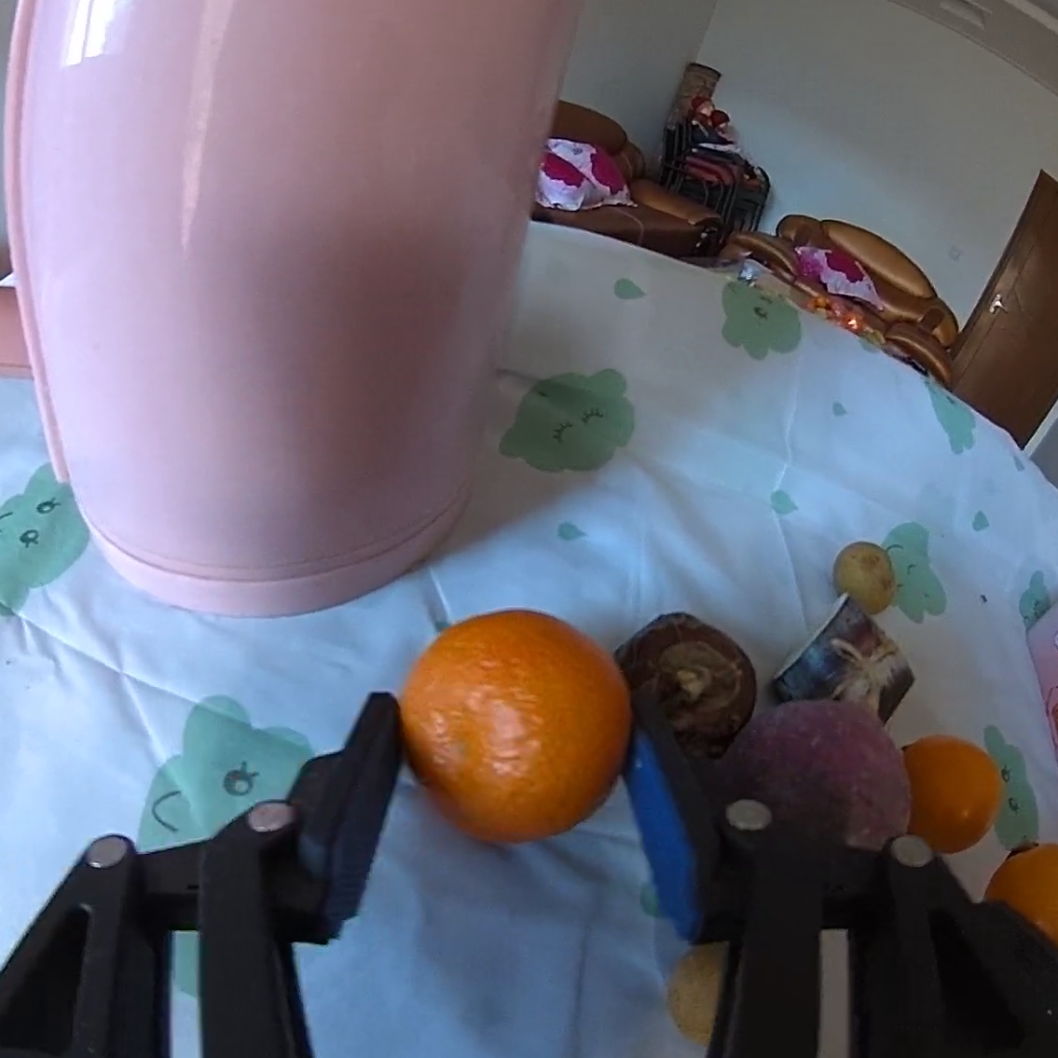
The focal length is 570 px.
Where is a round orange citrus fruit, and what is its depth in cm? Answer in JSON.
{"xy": [515, 715], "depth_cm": 9.6}
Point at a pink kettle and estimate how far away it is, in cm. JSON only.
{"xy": [272, 143], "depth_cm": 6.8}
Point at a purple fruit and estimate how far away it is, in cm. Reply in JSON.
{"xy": [821, 765], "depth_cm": 9.8}
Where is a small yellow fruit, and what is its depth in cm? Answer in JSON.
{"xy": [862, 568], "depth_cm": 19.0}
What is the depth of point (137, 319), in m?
0.084
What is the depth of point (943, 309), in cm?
261.1
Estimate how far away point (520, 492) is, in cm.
19.5
